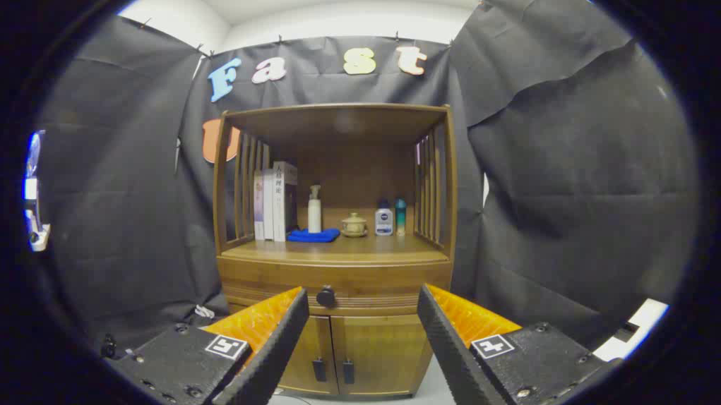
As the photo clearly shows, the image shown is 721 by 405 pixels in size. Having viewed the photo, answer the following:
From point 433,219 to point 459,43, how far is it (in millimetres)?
1355

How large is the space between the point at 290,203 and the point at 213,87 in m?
1.202

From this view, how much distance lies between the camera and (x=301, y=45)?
113.9cm

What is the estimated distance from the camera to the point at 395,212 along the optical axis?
0.804 m

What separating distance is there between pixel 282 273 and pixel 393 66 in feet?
4.536

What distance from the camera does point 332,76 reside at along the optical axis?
114.2 centimetres

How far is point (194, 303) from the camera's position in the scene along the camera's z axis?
1.015m

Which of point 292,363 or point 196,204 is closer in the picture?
point 292,363

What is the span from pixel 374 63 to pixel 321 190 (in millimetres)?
1019

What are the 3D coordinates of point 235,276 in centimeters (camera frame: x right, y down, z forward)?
(-30.0, 20.3, 45.9)

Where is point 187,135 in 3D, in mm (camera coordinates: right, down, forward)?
(-1065, -464, 1027)

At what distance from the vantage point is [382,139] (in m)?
0.745

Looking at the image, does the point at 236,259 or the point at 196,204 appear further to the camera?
the point at 196,204

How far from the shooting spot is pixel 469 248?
3.509ft

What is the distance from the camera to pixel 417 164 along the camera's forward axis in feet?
2.594

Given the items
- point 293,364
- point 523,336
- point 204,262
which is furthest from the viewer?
point 204,262

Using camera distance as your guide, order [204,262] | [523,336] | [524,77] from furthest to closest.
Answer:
[204,262] > [524,77] > [523,336]

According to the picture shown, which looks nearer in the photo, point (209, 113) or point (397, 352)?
point (397, 352)

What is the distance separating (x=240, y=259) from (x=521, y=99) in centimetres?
114.3

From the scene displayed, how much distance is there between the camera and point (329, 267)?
461 mm

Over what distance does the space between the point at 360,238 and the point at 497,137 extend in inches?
31.67

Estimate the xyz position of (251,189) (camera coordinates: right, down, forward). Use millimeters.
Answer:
(-345, -46, 659)

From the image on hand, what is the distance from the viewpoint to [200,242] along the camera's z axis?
1063 millimetres
